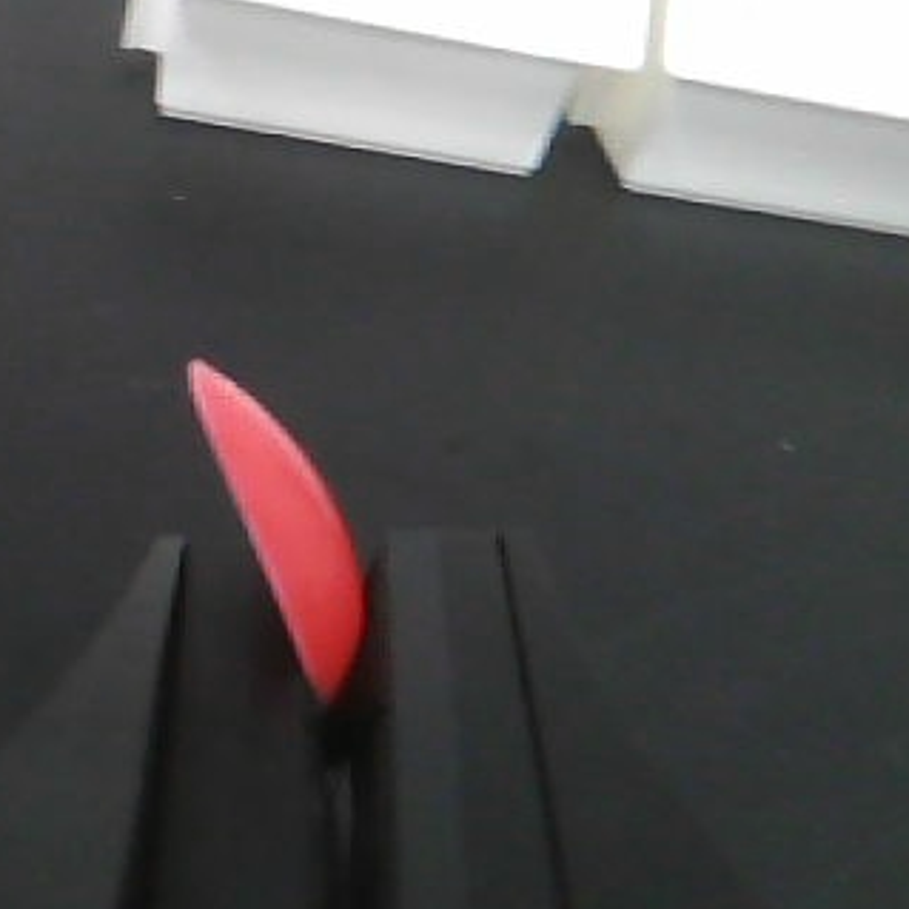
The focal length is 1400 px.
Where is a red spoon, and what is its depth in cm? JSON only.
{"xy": [289, 508], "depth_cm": 10.5}
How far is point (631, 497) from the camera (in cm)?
34.0
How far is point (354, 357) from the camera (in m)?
0.360
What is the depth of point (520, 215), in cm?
44.5
